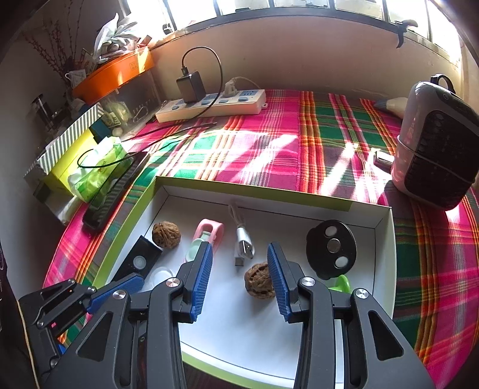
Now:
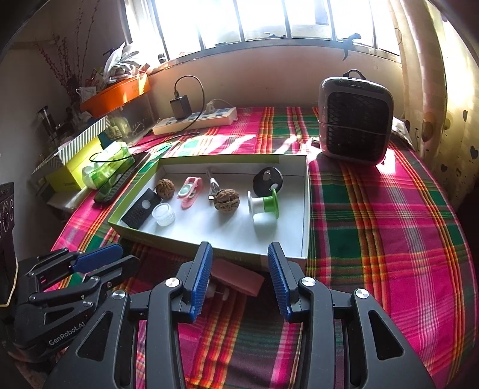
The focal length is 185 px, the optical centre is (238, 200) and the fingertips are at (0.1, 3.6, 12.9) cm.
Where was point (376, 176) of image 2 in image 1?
[445, 227]
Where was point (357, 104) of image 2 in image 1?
[456, 135]
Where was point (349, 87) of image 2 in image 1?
[453, 108]
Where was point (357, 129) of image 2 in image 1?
[444, 167]
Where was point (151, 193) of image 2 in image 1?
[146, 244]
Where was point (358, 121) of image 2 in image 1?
[448, 155]
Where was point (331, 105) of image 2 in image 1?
[427, 127]
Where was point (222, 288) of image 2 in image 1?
out of view
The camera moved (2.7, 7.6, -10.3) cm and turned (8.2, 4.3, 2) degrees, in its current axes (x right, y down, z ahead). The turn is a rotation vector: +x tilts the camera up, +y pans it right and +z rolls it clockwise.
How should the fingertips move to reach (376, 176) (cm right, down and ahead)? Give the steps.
In image 1: (445, 227)
Lens distortion: too large to triangulate
Estimated depth ≈ 22.4 cm
Right of the camera ≈ 21.3 cm
Down from the camera ≈ -3.7 cm
From the fingertips = (right, down, depth) - fingertips = (21.3, -3.7, 22.4) - (0.1, 3.6, 12.9) = (21.2, -7.3, 9.5) cm
Is that point where the fingertips would close? no
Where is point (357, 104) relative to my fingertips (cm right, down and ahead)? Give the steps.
In image 1: (456, 135)
Lens distortion: too large to triangulate
Estimated depth ≈ 18.4 cm
Right of the camera ≈ 16.1 cm
Down from the camera ≈ -13.0 cm
From the fingertips = (right, down, depth) - fingertips = (16.1, -13.0, 18.4) - (0.1, 3.6, 12.9) = (16.0, -16.6, 5.5) cm
Is that point where the fingertips would close? no
